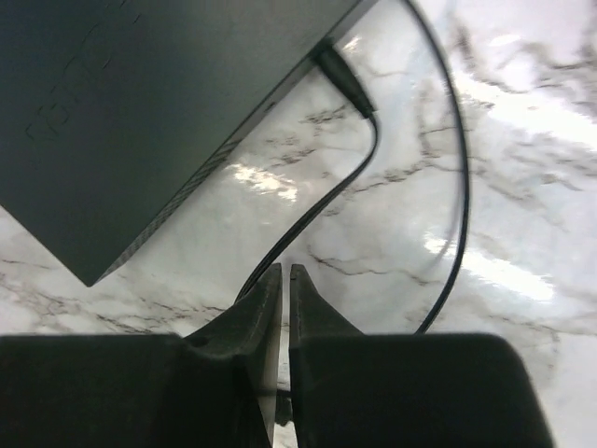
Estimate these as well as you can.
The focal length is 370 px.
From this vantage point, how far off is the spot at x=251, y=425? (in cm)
Roughly 7 cm from the viewpoint.
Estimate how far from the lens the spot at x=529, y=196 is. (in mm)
The spot at x=529, y=196 sits about 134 mm away.
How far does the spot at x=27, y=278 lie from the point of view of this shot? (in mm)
It's 187 mm away.
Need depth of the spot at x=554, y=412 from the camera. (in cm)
Looks like 16 cm.
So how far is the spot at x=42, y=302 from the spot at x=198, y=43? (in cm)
Looks like 16 cm.
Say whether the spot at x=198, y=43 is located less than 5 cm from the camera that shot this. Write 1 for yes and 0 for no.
0
